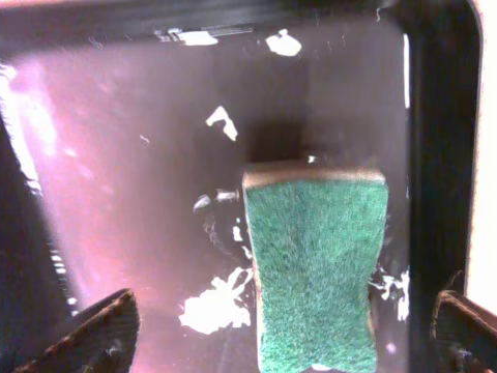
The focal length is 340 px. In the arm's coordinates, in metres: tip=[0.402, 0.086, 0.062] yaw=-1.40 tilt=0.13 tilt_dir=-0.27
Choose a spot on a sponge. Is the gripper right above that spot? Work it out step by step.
Sponge: at (315, 207)
Where the gripper would land: (281, 251)
Offset right in the image ≈ 0.012 m
Offset up in the image ≈ 0.017 m
Image right, in the arm's axes = (cos(yaw), sin(yaw)) = (cos(-1.40), sin(-1.40)) = (0.170, -0.985)
Image up, in the arm's axes = (-sin(yaw), cos(yaw)) = (0.985, 0.170)
Move = offset right × image right + offset up × image up = 0.012 × (0.170, -0.985) + 0.017 × (0.985, 0.170) = (0.019, -0.009) m
New position = tip + move = (0.402, 0.086) + (0.019, -0.009) = (0.421, 0.077) m
Length of the move = √(0.019² + (-0.009)²) = 0.021 m
Lined up (within 0.02 m)? 0.021 ≥ 0.02, so no
